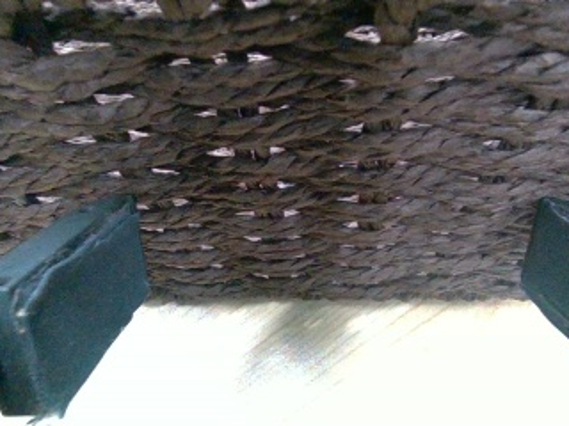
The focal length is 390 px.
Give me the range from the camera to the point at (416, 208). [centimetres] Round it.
around 10 cm

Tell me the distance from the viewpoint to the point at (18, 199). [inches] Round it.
around 4 in

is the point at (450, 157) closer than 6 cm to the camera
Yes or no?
no

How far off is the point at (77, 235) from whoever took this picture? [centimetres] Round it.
around 7 cm

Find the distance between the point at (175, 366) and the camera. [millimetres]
around 141 mm

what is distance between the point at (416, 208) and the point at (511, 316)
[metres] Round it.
around 0.07 m

